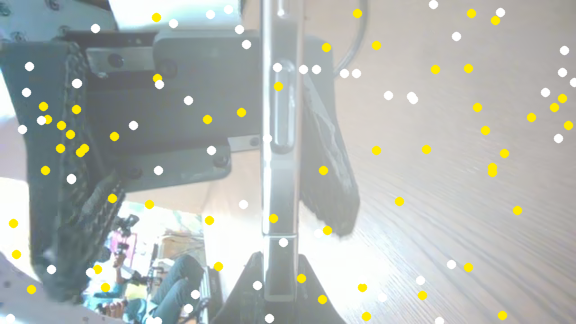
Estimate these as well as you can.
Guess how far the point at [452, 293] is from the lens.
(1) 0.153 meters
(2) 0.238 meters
1

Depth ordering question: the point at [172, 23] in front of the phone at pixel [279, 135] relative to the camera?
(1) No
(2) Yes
1

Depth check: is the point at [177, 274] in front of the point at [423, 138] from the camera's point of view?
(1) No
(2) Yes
1

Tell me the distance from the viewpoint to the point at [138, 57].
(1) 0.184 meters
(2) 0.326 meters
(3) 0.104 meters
3

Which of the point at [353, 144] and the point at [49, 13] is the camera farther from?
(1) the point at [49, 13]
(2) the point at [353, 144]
2

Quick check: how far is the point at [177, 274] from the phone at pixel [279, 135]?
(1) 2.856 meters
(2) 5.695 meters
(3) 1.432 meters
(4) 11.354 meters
3

